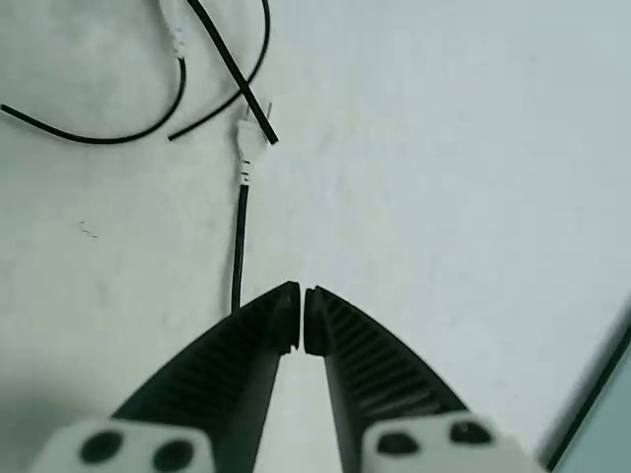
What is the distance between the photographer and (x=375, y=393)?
0.090 metres

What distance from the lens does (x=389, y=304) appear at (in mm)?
303

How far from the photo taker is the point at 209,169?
274 millimetres

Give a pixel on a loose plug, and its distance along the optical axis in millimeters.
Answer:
(244,157), 270 millimeters

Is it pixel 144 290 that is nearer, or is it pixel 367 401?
pixel 367 401

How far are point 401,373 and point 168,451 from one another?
0.158 feet

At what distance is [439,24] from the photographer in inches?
11.98

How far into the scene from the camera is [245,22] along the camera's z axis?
276 millimetres

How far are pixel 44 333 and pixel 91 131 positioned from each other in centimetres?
11.9

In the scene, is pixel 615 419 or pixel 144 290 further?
pixel 615 419

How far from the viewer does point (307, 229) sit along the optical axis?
28.9cm

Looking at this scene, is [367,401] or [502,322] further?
[502,322]

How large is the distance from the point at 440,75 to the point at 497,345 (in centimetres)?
19.5

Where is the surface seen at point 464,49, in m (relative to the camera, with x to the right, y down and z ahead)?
(0.106, -0.124, 0.309)

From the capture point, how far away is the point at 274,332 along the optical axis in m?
0.116

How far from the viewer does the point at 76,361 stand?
262 mm

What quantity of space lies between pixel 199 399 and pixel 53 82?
0.777 ft

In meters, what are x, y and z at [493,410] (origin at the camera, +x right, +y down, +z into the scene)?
(0.132, 0.130, 0.324)
